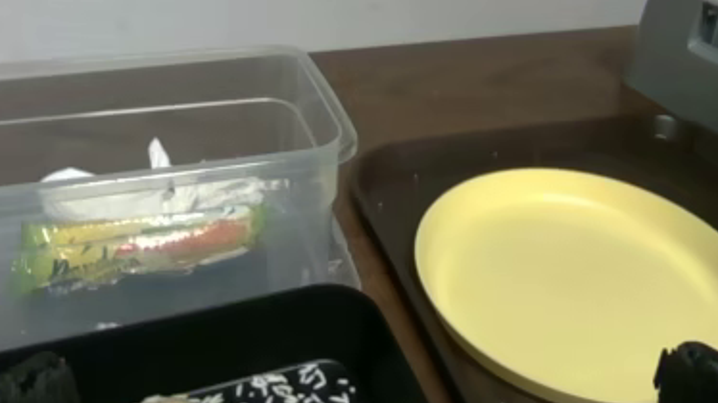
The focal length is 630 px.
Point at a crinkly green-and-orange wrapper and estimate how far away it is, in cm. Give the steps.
Pixel: (79, 256)
Edge pixels: (16, 259), (254, 240)
Span in the image = √((254 - 16)² + (259 - 240)²) = 239 px
True span ≈ 9.6 cm
Depth = focal length × true span / span in the image = 630 × 9.6 / 239 = 25.3 cm
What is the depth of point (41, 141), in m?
0.35
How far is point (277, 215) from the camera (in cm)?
27.9
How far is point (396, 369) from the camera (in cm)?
25.9
